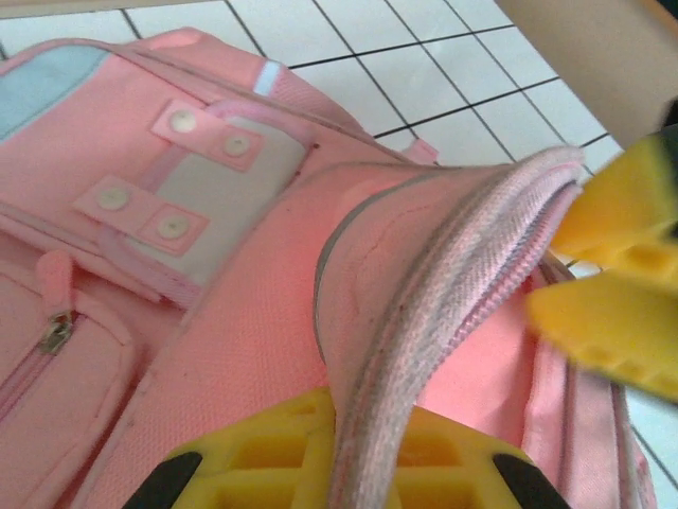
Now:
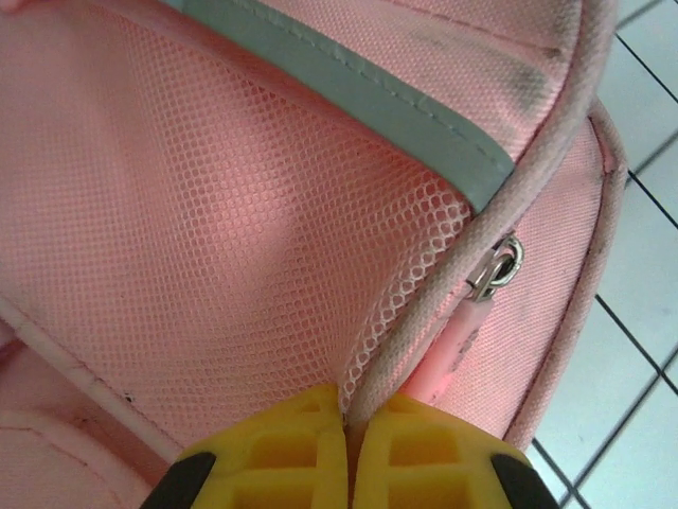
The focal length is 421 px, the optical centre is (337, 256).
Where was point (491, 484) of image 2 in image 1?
on the gripper
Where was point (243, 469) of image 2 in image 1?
on the gripper
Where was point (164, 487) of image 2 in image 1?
on the gripper
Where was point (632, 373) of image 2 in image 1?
hidden
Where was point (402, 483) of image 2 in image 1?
on the gripper
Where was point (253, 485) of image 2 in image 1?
on the gripper
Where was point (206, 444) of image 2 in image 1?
on the gripper
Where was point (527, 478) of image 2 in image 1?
on the gripper
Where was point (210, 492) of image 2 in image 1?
on the gripper
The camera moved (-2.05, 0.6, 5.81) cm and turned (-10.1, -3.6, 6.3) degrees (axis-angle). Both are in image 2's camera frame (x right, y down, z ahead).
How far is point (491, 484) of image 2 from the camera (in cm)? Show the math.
Match in image 1: it moves with the camera, so can't triangulate
Depth by eye ≈ 5.7 cm
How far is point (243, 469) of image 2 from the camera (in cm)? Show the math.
Match in image 1: it moves with the camera, so can't triangulate
Depth by eye ≈ 6.1 cm
